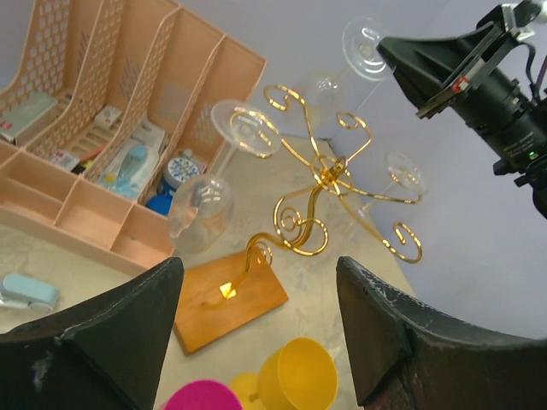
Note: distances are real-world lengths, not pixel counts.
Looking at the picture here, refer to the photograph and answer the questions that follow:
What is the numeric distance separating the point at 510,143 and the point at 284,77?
61.2cm

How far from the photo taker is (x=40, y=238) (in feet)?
1.561

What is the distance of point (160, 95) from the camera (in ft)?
2.098

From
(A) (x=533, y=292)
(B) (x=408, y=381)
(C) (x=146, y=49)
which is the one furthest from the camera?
(A) (x=533, y=292)

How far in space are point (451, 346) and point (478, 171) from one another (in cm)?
85.1

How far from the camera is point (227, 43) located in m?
0.556

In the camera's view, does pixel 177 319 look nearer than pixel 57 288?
No

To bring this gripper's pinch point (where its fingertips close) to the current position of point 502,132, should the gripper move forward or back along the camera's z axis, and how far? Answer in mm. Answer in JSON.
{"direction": "forward", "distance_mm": 198}

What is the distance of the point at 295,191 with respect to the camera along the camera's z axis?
852mm

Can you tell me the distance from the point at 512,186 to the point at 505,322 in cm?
29.9

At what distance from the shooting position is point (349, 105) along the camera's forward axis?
3.381 feet

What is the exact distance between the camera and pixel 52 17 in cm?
50.8

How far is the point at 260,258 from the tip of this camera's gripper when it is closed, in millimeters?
493

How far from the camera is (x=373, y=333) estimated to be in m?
0.094

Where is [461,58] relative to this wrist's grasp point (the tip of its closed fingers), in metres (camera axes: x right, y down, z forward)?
(0.200, -0.181, 0.195)

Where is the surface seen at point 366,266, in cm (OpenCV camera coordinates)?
(21.8, 14.5, 81.8)

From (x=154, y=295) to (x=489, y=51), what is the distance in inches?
15.46

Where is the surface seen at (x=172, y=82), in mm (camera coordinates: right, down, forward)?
(-197, -235, 618)

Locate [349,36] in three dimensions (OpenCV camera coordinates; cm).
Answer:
(7.2, -17.3, 33.3)

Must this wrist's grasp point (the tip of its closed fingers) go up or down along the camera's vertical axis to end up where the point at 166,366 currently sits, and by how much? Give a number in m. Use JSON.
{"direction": "down", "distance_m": 0.197}

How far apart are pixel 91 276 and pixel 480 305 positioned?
80.2cm

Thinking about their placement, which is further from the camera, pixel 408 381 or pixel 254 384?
pixel 254 384

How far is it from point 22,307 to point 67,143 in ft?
0.960

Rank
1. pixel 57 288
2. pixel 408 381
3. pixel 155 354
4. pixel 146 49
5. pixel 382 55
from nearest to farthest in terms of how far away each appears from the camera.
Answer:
1. pixel 408 381
2. pixel 155 354
3. pixel 382 55
4. pixel 57 288
5. pixel 146 49

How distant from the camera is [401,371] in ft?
0.246

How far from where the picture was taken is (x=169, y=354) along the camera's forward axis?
47.4 centimetres

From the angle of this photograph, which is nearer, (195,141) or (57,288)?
(57,288)
